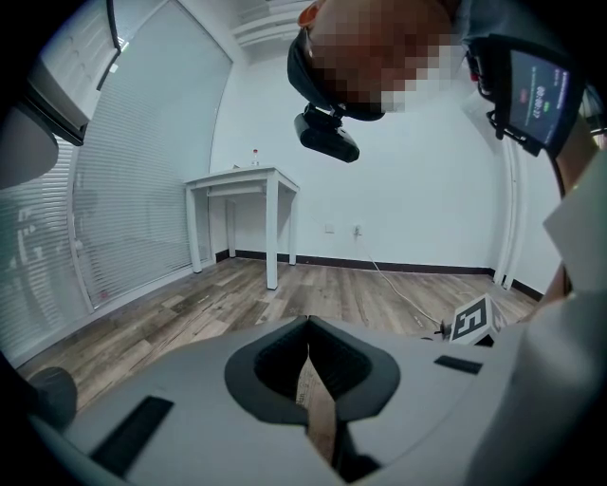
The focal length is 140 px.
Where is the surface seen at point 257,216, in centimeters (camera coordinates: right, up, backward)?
(-49.1, 28.2, -141.2)

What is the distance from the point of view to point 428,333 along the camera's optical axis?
0.48m

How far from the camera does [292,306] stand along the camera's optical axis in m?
0.73

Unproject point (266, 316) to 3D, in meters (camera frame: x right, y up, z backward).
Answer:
(-0.189, -0.346, -0.632)

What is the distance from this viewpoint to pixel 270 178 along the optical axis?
0.74m

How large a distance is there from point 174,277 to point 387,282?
1.68 meters

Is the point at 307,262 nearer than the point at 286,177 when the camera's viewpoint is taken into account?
No

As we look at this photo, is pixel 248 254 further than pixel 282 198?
Yes

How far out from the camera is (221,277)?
1.00 m

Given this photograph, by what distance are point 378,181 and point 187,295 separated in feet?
5.59

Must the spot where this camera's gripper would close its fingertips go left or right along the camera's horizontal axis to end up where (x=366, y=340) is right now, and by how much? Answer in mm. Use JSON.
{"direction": "right", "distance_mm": 25}

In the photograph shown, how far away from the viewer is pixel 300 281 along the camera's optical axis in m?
1.04

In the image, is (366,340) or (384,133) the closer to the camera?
(366,340)

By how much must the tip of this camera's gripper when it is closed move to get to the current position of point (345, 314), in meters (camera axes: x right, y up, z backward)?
(0.196, -0.304, -0.563)

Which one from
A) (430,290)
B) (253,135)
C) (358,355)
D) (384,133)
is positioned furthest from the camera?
(253,135)

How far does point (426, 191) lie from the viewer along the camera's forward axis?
42.83 inches

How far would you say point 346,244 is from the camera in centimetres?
131.7

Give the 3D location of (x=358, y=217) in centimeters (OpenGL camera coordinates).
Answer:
(47.8, 24.2, -125.0)

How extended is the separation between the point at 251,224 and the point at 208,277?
0.69 m

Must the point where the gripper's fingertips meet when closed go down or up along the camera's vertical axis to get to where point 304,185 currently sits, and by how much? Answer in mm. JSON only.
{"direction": "up", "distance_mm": 593}

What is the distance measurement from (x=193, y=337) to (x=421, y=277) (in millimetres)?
1690

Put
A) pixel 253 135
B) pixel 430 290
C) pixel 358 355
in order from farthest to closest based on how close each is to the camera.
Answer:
pixel 253 135, pixel 430 290, pixel 358 355

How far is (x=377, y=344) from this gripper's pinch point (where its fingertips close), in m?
0.06

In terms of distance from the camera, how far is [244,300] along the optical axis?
749 millimetres

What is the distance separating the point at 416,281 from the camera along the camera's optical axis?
1038 millimetres

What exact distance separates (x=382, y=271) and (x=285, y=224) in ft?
3.46

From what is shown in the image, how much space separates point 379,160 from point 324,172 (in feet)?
1.71
